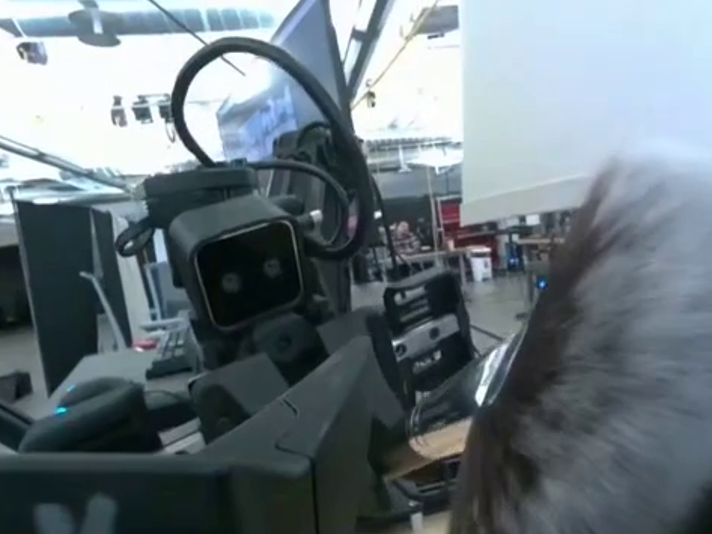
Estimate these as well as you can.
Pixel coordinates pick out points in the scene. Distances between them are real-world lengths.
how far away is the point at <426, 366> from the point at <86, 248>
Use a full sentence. The direct distance between the point at <86, 248> and the point at <426, 366> works out to 341.7 cm.
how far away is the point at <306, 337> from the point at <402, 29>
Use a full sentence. The direct distance between the point at <402, 29> and the point at <306, 337> works out to 403.5 cm.
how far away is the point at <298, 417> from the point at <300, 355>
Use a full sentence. The direct distance between the point at <300, 355> and the point at <298, 417> works out to 13.9 cm.
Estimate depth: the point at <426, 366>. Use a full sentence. The scene depth at the point at <426, 366> is 23.0 cm.
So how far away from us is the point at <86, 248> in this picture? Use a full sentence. The point at <86, 248> sits 317.8 cm from the camera.
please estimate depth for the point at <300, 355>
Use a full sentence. From where the picture was taken, the point at <300, 355> is about 20.6 cm away.
